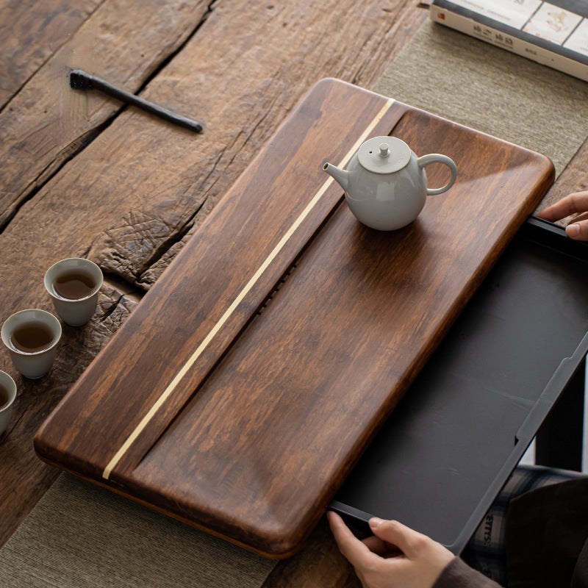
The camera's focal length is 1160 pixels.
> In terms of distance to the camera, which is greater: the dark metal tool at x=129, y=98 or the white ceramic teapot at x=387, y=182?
the dark metal tool
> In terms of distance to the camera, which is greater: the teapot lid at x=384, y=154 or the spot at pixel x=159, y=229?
the spot at pixel x=159, y=229
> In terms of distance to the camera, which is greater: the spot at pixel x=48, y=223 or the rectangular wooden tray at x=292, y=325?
the spot at pixel x=48, y=223
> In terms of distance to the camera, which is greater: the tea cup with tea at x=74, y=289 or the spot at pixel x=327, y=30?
the spot at pixel x=327, y=30
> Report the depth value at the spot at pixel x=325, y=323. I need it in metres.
1.153 metres
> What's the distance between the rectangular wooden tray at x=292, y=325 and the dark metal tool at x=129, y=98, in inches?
18.1 inches
